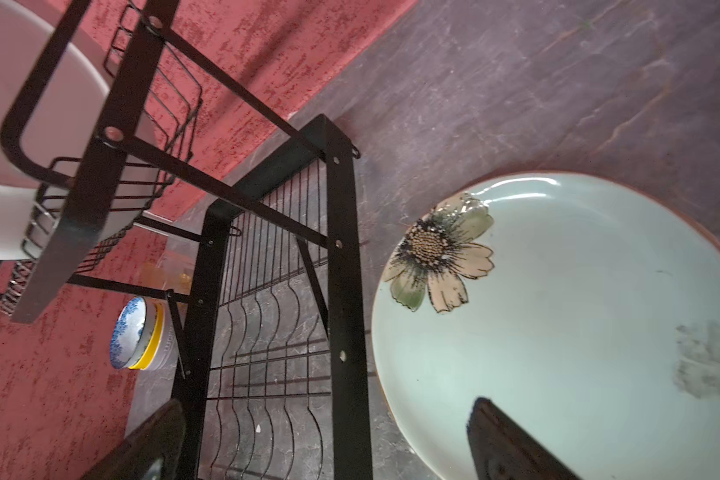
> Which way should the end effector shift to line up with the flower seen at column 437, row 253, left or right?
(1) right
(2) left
(1)
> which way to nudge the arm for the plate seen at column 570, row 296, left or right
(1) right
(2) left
(1)
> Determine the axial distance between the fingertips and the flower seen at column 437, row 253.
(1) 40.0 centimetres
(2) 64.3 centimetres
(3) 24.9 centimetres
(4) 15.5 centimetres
(4)
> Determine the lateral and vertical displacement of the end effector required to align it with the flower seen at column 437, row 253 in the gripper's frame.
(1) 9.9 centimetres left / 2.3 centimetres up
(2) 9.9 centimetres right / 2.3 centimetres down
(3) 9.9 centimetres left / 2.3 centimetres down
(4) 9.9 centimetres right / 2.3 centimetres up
(2)
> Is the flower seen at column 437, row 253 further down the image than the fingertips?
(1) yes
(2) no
(2)
